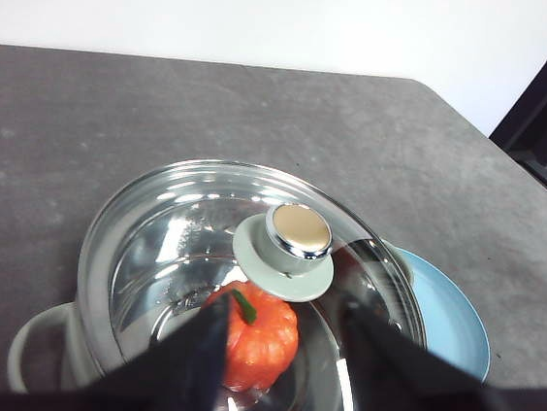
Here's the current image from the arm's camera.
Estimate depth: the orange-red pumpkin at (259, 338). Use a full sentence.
From the viewpoint of this photo, the orange-red pumpkin at (259, 338) is 31.1 cm away.
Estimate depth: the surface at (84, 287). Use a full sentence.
From the viewpoint of this photo, the surface at (84, 287) is 25.8 cm away.
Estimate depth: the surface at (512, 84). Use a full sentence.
From the viewpoint of this photo, the surface at (512, 84) is 135.8 cm away.
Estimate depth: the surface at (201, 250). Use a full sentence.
From the viewpoint of this photo, the surface at (201, 250) is 37.9 cm away.
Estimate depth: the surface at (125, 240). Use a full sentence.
From the viewpoint of this photo, the surface at (125, 240) is 31.2 cm away.
